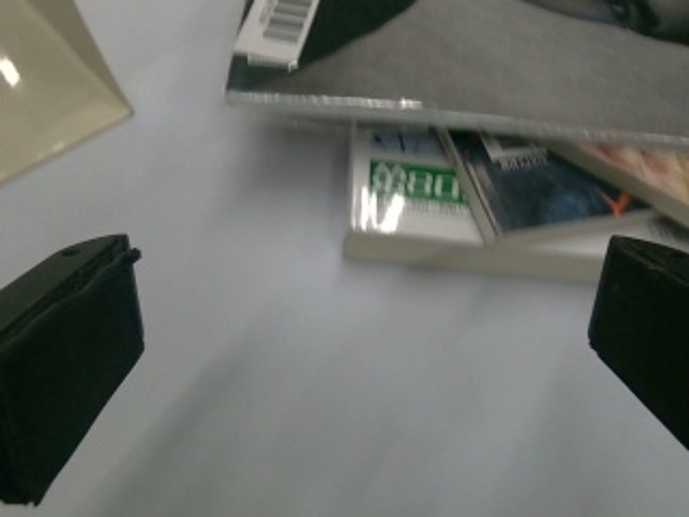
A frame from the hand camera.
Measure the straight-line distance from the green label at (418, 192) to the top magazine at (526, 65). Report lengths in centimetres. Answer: ~5.6 centimetres
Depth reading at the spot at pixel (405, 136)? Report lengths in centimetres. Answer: ~15.4 centimetres
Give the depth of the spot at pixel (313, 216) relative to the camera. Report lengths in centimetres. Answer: ~15.5 centimetres
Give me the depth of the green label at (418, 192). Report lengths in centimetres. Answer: ~14.3 centimetres
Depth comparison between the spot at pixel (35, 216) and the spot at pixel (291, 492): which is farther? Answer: the spot at pixel (35, 216)
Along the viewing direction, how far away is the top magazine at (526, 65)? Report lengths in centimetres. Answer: ~15.1 centimetres
